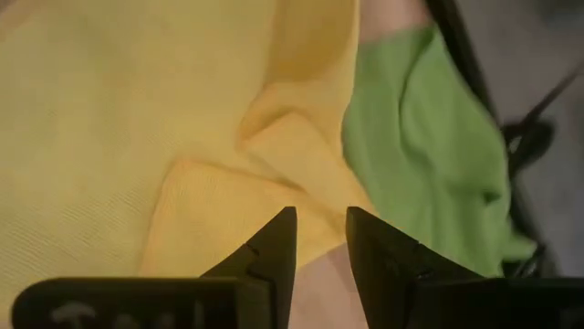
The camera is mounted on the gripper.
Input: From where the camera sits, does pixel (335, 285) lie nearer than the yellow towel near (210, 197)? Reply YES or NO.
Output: NO
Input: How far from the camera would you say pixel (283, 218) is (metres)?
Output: Pixel (283, 218) sits about 0.092m away.
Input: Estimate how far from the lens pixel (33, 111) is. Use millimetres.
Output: About 166mm.
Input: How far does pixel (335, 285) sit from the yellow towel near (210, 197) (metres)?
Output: Straight line: 0.131m.
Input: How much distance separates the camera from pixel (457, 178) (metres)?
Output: About 0.312m.
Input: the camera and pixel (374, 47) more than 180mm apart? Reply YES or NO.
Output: YES
